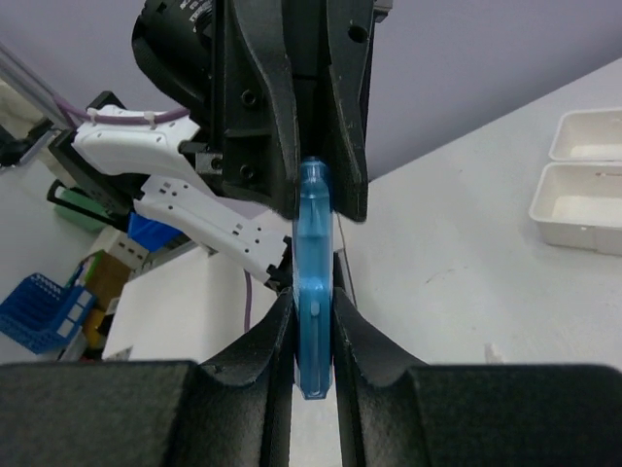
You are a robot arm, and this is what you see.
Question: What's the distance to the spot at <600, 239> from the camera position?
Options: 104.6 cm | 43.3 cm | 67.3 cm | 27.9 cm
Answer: 43.3 cm

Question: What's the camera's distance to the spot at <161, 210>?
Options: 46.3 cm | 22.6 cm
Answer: 46.3 cm

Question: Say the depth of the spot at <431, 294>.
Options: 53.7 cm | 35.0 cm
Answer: 53.7 cm

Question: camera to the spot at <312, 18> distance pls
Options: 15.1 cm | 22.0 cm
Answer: 15.1 cm

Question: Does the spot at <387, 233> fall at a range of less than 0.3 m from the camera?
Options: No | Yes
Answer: No

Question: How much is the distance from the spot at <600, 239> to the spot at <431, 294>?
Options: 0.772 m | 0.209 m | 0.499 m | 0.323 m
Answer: 0.209 m

